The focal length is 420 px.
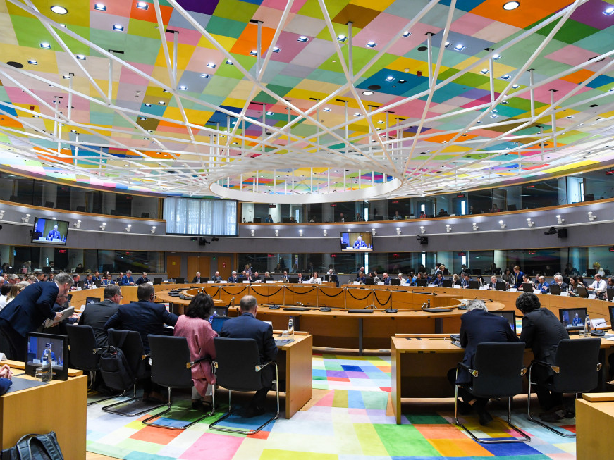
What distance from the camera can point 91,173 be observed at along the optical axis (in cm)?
1457

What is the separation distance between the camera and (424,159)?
47.8ft

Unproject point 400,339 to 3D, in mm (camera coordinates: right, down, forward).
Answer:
(1178, 1381, 5283)

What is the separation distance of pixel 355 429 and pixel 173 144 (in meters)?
12.4

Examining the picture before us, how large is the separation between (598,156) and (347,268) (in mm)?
12630

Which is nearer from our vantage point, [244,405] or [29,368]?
[29,368]

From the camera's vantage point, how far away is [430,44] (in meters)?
7.23

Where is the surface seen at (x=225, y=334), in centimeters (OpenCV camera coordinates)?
(-90, 116, 471)

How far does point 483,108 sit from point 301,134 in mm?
5428

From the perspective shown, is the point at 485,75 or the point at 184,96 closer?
the point at 184,96

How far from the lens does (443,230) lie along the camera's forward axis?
2064cm

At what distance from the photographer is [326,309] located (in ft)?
28.6

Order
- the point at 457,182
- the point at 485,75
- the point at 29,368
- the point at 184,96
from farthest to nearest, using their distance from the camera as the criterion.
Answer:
the point at 457,182
the point at 485,75
the point at 184,96
the point at 29,368

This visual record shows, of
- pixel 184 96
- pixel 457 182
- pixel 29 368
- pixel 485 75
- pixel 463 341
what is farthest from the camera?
pixel 457 182

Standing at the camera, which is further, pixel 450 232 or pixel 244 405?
pixel 450 232

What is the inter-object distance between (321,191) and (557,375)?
19241 millimetres

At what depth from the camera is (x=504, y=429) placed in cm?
434

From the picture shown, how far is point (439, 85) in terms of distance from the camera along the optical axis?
23.0 feet

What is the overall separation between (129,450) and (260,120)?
31.0ft

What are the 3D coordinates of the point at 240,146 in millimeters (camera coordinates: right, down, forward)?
(-2218, -2788, 14210)

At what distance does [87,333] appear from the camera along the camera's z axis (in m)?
4.96

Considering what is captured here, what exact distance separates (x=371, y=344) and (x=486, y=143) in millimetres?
6050

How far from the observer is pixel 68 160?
54.6 ft
